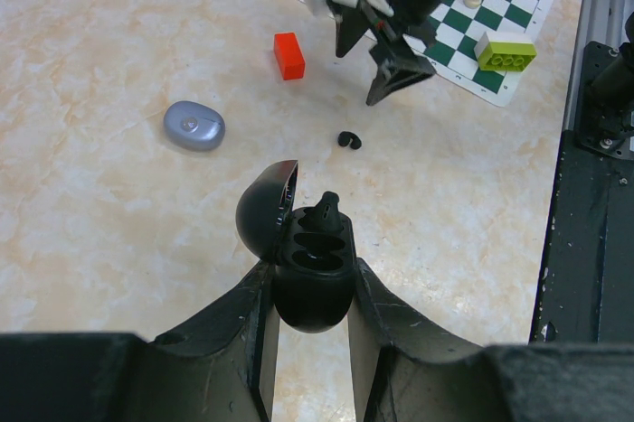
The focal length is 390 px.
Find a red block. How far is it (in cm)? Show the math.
Pixel: (288, 53)
Edge pixels: (281, 34), (296, 78)
Span in the image = √((296 − 281)² + (78 − 34)²) = 46 px
True span ≈ 5.5 cm
Depth = focal length × true span / span in the image = 390 × 5.5 / 46 = 46.6 cm
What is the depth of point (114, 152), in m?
0.404
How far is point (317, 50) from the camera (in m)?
0.496
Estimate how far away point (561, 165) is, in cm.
48.1
